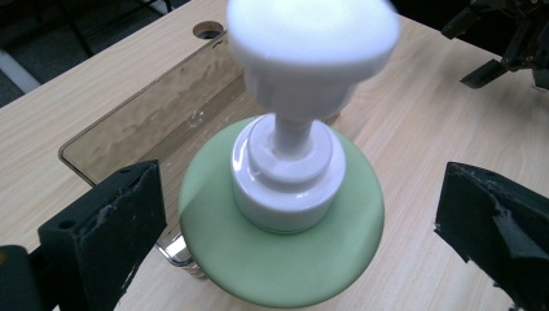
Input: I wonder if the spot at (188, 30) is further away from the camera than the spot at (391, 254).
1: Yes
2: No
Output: 1
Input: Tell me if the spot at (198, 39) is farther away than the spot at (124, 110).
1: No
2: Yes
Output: 2
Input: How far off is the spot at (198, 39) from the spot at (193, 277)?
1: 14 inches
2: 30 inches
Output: 1
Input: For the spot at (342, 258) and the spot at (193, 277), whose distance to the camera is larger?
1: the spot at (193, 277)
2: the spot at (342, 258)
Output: 1
